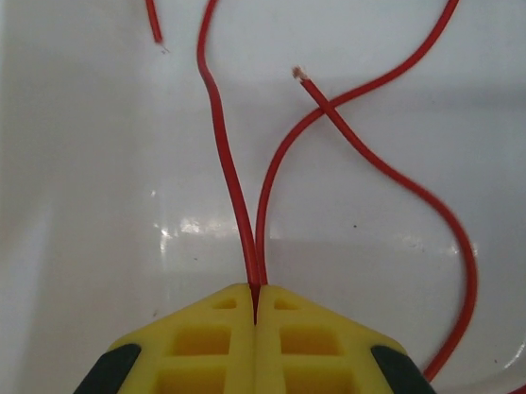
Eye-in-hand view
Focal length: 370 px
Would the hand remain short of the white tub at 70,177 following a 0.01 m forward move along its axis? Answer yes or no. Yes
Sideways move to line up with the white tub at 70,177, please. Report lengths in m. Left 0.053 m
